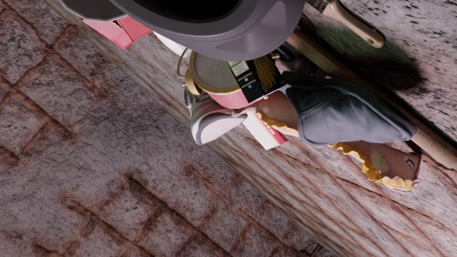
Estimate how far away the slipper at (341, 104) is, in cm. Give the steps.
Opposite edges: (293, 108), (415, 126)
Real span parallel to the image plane ~ 16.0 cm
Span in the image = sqrt((415 - 293)**2 + (126 - 108)**2) = 123 px
Focal length ~ 550 px
Depth = focal length * real span / span in the image = 550 * 16.0 / 123 = 71.5 cm
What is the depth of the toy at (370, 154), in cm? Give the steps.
Opposite edges: (254, 103), (417, 178)
Real span parallel to the image plane ~ 27.1 cm
Span in the image = sqrt((417 - 254)**2 + (178 - 103)**2) = 179 px
Depth = focal length * real span / span in the image = 550 * 27.1 / 179 = 83.3 cm
